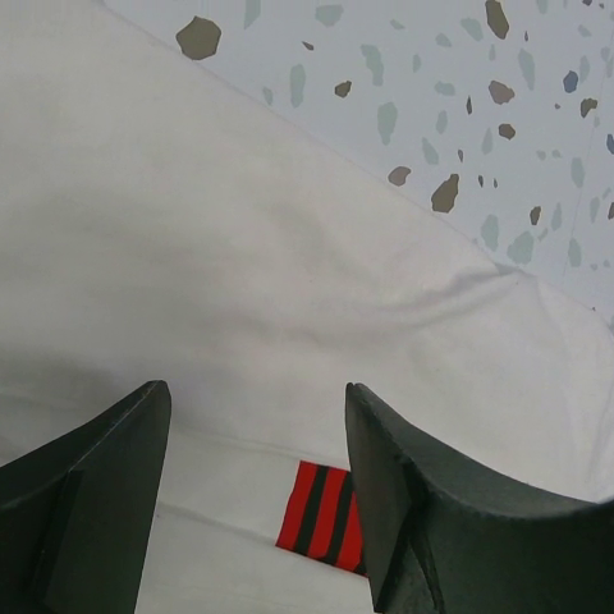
Which way should I jog the tool to line it up with the white cloth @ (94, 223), left or right? Answer in JSON.
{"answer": "left"}
Tell me the distance from the viewpoint to the white cloth. (in cm) Answer in JSON.
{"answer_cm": 17.3}
